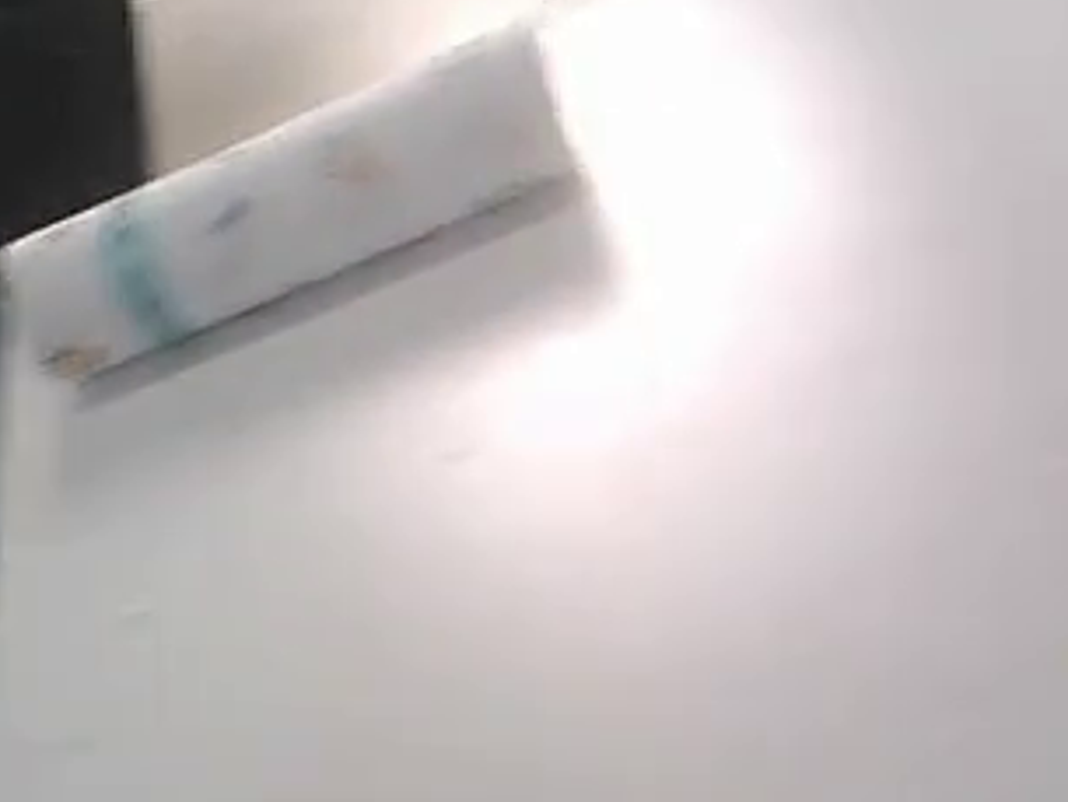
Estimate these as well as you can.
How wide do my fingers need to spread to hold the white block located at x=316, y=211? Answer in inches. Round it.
3 inches

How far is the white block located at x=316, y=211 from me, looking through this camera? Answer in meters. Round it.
0.74 meters

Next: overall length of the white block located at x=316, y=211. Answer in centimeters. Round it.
25 centimeters

